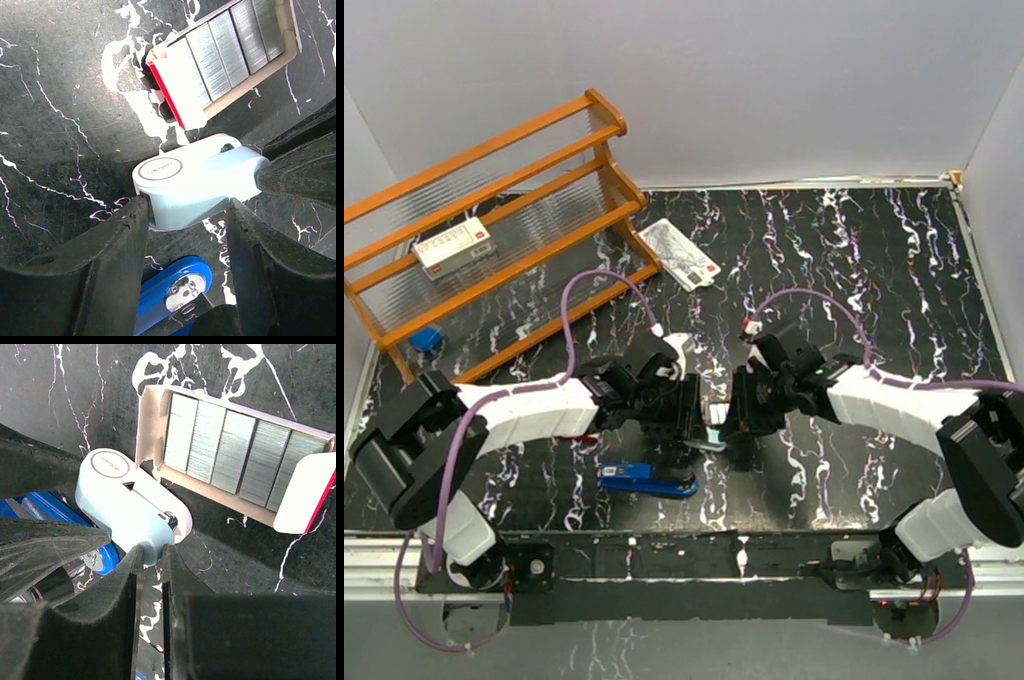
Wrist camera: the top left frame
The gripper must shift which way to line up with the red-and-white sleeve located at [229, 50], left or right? Hmm, right.
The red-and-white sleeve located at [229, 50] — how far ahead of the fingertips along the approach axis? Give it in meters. 0.056 meters ahead.
